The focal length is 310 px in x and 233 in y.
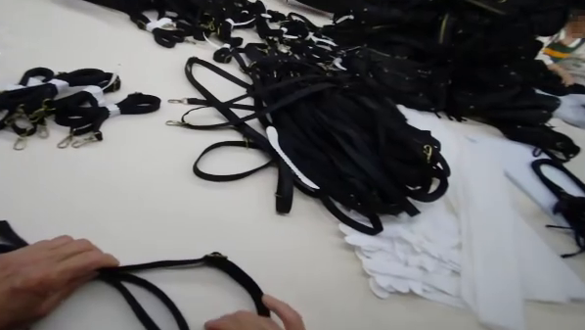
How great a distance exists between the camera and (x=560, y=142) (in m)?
1.131

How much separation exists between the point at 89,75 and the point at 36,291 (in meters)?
0.456

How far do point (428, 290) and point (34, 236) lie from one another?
52.7 cm

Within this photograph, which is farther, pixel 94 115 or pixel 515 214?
pixel 515 214

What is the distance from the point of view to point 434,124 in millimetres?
927

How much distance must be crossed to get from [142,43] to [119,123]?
366mm

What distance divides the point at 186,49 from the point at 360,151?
1.853 feet

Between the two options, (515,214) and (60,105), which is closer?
(60,105)

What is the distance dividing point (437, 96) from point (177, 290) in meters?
0.893

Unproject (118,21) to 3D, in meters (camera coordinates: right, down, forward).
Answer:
(-0.448, -0.488, 0.688)

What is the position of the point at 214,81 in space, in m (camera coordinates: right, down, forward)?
(-0.179, -0.252, 0.669)

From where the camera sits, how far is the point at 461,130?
0.986 meters

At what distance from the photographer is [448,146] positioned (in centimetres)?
86.0

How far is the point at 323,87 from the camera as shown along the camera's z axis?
65.9 centimetres

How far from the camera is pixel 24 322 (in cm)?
28.3

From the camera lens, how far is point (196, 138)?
0.550 metres

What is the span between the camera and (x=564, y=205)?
0.875 metres

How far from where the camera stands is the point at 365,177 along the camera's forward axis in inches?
21.93

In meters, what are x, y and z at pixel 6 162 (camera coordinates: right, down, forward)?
(-0.395, -0.002, 0.395)

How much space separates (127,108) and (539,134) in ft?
4.078
